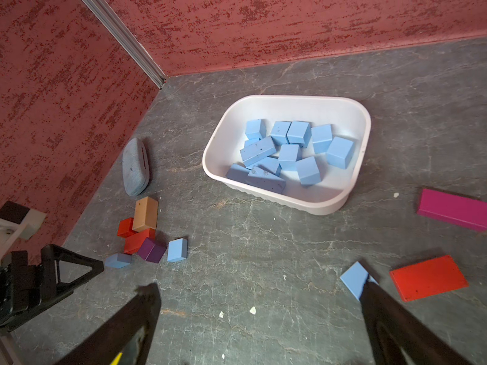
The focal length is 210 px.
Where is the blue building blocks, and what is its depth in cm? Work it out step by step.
Location: (288, 152)
Edges: (289, 144), (289, 170)
Apparent size = 170 − 144 = 26 px
Physical size ≈ 4.0 cm
Distance from the camera = focal length × physical size ÷ apparent size = 210 × 4.0 ÷ 26 = 32.3 cm
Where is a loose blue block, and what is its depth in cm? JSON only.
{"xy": [353, 278], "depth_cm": 24.1}
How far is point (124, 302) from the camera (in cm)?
35.8
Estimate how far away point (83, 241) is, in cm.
47.2
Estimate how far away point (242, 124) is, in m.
0.411
